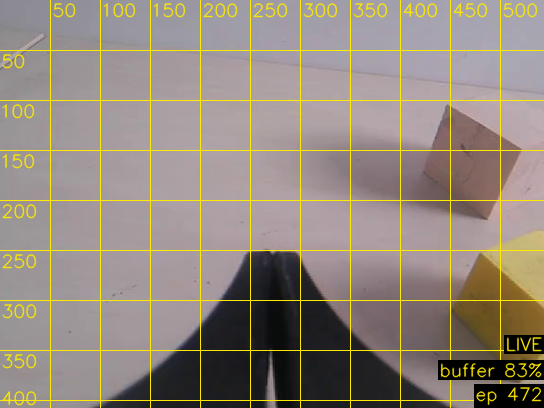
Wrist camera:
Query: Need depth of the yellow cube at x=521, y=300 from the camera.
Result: 10.7 inches
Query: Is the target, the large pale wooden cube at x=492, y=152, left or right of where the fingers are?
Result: Right
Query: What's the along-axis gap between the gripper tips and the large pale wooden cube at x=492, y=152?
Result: 10.6 inches
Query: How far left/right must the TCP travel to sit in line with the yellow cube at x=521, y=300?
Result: Right: 5.7 inches
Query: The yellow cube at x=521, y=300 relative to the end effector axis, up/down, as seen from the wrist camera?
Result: Down: 3.9 inches
